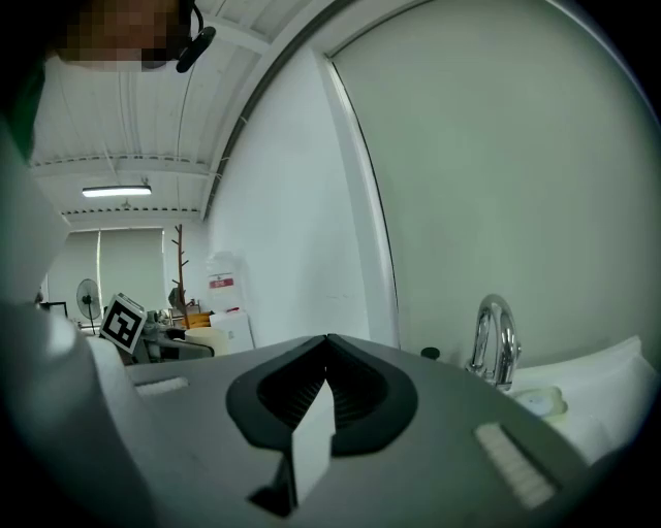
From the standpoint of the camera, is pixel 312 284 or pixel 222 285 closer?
pixel 312 284

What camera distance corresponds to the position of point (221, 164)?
208.1 centimetres

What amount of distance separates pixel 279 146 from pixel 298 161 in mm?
298

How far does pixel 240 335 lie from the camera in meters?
1.160

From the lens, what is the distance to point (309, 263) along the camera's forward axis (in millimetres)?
608

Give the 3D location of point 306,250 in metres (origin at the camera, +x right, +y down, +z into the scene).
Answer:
(-0.093, -0.042, 0.619)

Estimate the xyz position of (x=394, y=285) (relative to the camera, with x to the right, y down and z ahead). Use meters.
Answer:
(0.181, 0.069, 0.416)

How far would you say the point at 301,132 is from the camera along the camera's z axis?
0.632 m

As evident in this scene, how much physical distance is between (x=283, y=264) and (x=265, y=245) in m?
0.232

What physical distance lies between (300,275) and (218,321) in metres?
0.991

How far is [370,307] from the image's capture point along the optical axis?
436 millimetres

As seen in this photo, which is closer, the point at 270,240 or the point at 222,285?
the point at 270,240

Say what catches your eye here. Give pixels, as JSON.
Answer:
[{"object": "chrome tap", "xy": [495, 345]}]

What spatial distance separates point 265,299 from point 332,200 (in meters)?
0.730

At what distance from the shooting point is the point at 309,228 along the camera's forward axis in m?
0.600

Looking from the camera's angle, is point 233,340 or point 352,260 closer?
point 352,260

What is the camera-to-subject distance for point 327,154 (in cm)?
51.9

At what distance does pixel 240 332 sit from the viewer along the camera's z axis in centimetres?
116.5
